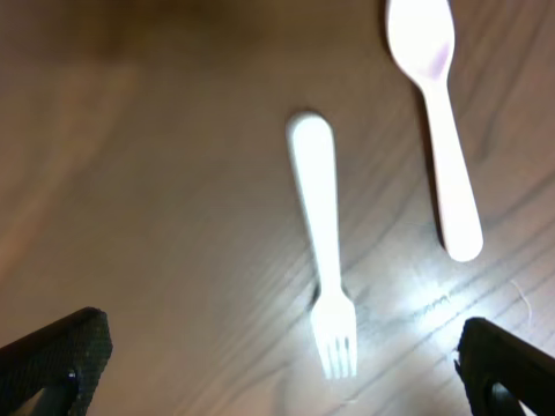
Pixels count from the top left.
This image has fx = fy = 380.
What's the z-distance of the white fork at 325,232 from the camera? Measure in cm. 22.4 cm.
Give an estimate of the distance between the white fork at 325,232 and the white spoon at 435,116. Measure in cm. 9.0 cm.
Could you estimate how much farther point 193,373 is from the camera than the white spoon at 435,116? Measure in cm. 4.8 cm.
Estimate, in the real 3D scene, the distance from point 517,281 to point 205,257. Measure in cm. 19.5 cm.
